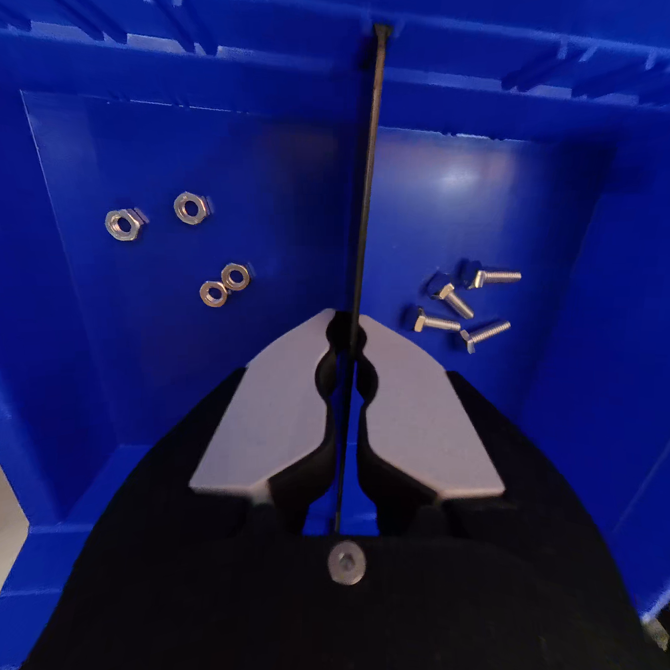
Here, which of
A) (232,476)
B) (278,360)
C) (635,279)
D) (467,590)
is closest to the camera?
(467,590)

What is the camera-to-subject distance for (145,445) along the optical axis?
0.676 ft

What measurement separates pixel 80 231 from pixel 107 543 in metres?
0.15

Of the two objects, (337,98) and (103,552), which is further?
(337,98)

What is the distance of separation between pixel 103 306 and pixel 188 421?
12.5 cm

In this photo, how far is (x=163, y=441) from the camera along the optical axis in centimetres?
7.5

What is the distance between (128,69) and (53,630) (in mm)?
142

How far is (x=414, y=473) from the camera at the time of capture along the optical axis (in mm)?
67

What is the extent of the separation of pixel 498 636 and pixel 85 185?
0.20 meters

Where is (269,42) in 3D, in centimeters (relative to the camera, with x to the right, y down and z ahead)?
(-1.7, -7.7, 8.6)

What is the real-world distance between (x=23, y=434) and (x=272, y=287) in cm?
12.3

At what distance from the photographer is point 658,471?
0.434ft

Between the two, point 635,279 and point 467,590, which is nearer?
point 467,590

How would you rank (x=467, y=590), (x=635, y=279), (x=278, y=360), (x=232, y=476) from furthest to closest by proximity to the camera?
(x=635, y=279) → (x=278, y=360) → (x=232, y=476) → (x=467, y=590)

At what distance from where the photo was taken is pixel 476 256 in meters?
0.17

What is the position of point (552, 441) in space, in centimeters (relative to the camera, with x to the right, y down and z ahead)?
(13.1, 6.4, 18.8)

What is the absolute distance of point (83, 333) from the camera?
0.559 ft

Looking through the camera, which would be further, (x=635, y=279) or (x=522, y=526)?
(x=635, y=279)

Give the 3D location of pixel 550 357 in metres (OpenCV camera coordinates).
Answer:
(0.132, 0.014, 0.193)

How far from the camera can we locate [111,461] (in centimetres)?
19.5

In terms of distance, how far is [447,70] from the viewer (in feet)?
0.30

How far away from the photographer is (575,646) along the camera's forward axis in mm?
41
